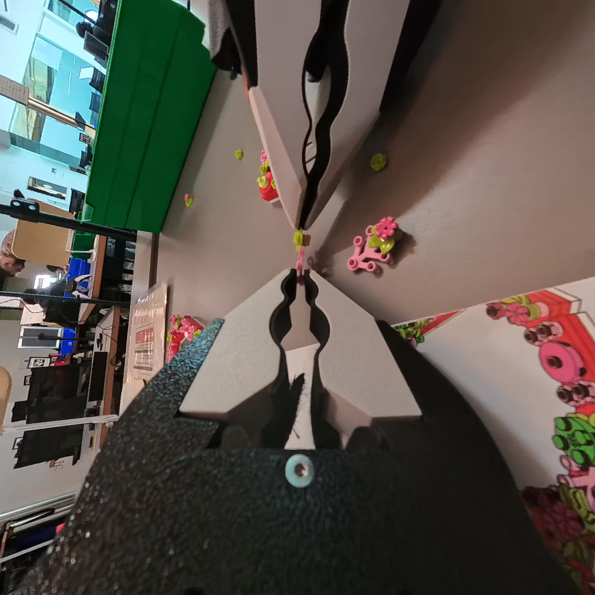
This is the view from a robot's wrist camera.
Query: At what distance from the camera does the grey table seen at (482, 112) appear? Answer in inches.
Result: Roughly 3.8 inches.
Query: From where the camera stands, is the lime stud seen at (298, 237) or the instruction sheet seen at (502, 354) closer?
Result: The closer one is the instruction sheet.
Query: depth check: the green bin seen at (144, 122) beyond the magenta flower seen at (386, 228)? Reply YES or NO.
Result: YES.
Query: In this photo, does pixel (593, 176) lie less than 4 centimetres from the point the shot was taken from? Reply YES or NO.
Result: NO.
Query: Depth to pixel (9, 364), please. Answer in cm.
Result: 499.5 centimetres or so.
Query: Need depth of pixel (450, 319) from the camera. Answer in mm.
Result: 96 millimetres or so.
